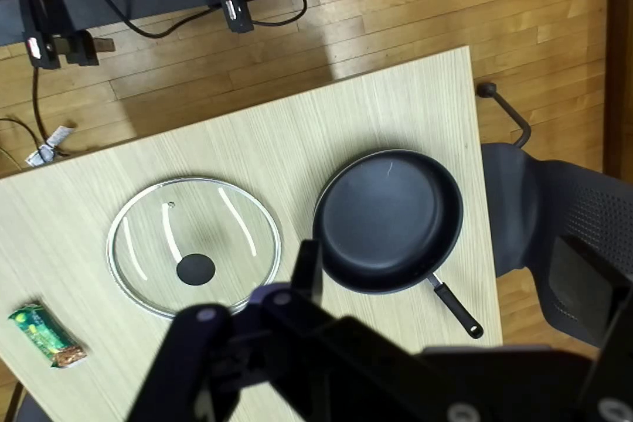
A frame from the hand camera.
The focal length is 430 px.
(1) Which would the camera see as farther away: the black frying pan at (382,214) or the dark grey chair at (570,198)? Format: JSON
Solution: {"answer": "dark grey chair"}
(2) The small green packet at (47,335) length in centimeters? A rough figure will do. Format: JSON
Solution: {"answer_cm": 13}
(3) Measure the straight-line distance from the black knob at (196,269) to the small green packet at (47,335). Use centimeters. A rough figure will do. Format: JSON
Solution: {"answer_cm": 28}
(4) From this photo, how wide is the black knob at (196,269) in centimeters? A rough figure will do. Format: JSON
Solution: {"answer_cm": 6}
